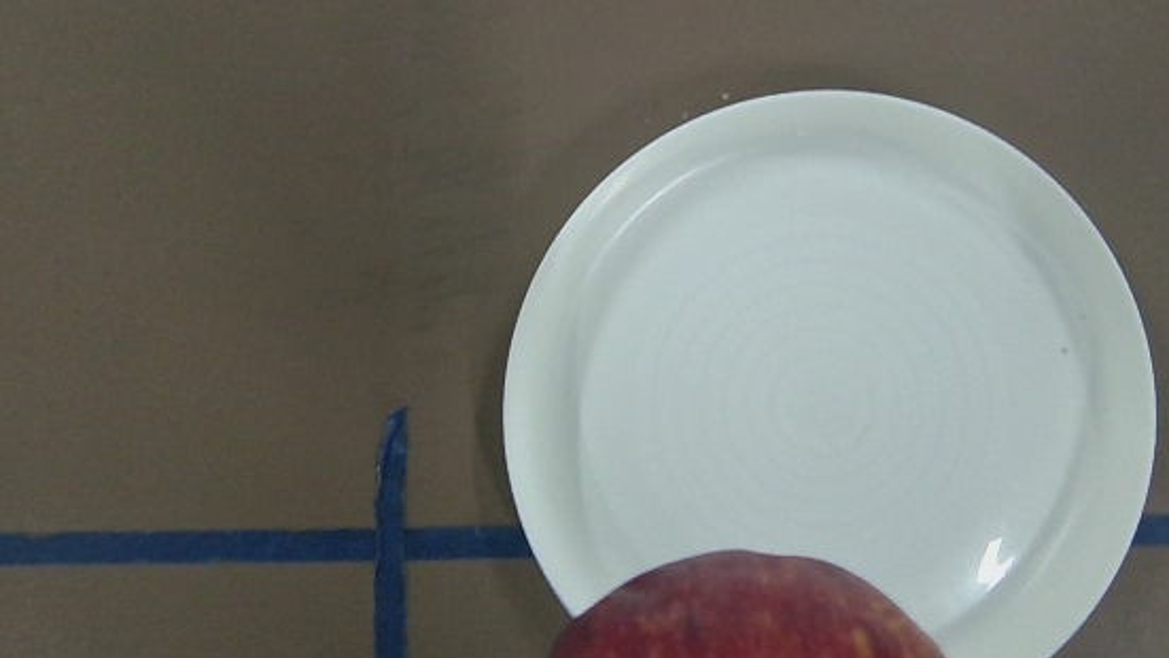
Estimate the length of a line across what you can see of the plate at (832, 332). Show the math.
True size ≈ 18.7 cm
Opposite edges: (523, 310), (1154, 444)
Apparent size = sqrt((1154 - 523)^2 + (444 - 310)^2) = 645 px
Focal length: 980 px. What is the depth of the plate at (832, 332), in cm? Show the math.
Distance = focal length * true size / apparent size = 980 * 18.7 / 645 = 28.4 cm
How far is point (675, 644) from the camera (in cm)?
17.0
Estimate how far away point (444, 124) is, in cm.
29.8
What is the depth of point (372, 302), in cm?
29.6
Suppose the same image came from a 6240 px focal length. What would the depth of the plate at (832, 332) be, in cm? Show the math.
Distance = focal length * true size / apparent size = 6240 * 18.7 / 645 = 180.9 cm
